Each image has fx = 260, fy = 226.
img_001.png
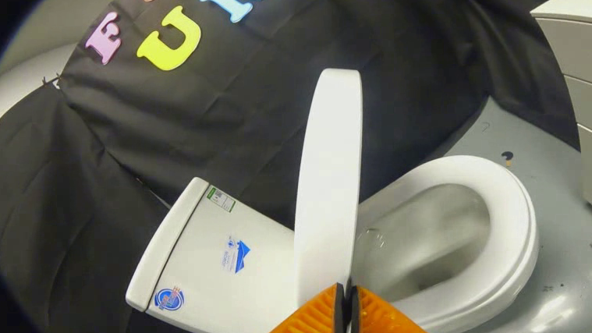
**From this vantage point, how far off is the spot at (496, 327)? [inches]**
12.4 in

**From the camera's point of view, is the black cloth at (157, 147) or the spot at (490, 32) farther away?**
The black cloth at (157, 147)

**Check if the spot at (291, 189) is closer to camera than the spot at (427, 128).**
No

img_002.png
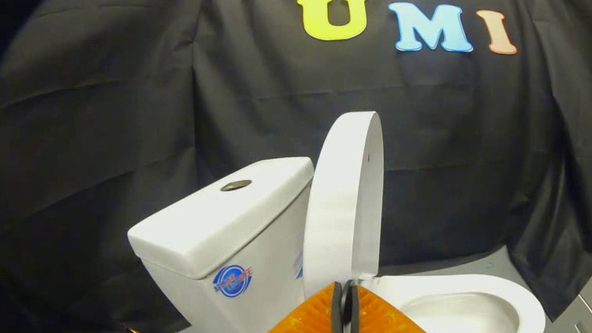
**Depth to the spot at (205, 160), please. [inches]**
43.2 in

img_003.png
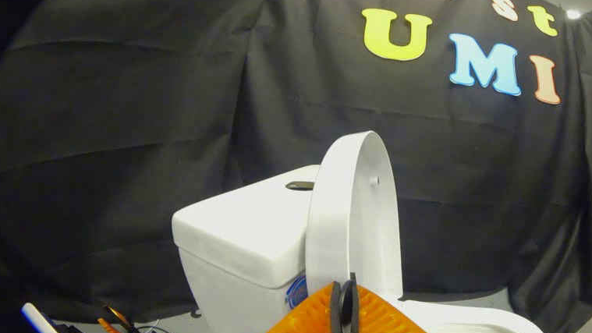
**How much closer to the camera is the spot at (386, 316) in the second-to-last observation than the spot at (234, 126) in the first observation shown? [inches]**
38.7 in

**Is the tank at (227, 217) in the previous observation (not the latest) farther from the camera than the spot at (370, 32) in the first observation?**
No

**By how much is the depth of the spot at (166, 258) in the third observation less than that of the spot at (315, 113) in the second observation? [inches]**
9.4 in

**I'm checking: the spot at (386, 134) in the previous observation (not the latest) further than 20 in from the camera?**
Yes

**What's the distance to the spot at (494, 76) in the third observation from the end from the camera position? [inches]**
30.2 in

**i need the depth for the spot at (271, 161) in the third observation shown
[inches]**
41.4 in

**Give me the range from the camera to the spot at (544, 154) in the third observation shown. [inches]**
30.3 in

